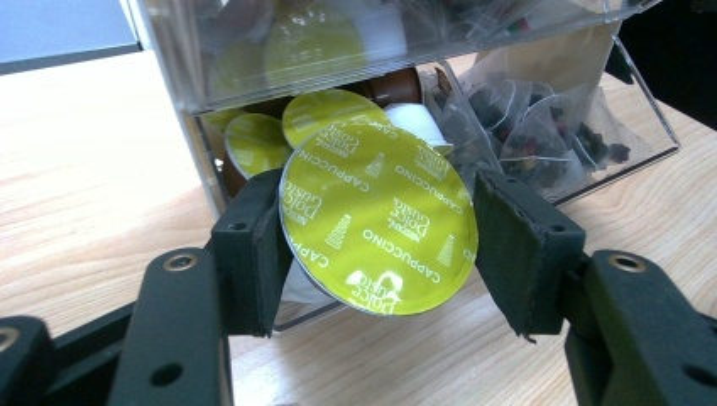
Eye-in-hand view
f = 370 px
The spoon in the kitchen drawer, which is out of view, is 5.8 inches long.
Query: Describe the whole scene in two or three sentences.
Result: Clear plastic drawers stand on a light wood-grain surface, with coffee capsules in one compartment and translucent mesh bags with dark contents in another. In front of them, a black two-fingered gripper holds a capsule with a yellow-green lid printed with Nescafé Dolce Gusto and Cappuccino.
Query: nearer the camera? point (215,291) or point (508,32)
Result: point (215,291)
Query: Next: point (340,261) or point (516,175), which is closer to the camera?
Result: point (340,261)
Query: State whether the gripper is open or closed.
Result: Partly open, closed around a capsule
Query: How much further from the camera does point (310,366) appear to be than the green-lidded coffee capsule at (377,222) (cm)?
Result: approximately 11.8 centimeters
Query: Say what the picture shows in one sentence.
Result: A black gripper holds a coffee capsule with a green Cappuccino lid above a clear container of more capsules and small mesh bags.
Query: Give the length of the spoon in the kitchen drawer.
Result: 5.8 inches
